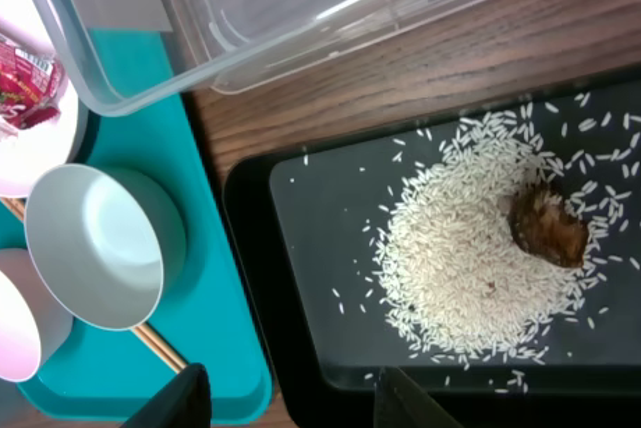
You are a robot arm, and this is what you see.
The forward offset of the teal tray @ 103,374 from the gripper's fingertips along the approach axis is 9.8 inches.
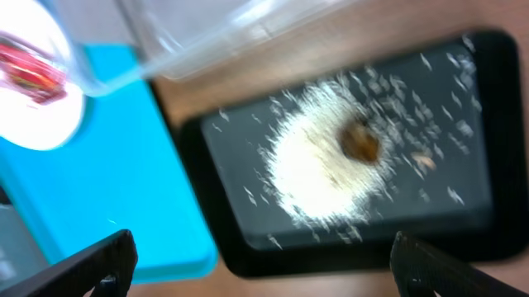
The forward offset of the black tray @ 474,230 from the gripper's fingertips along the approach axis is 4.7 inches.
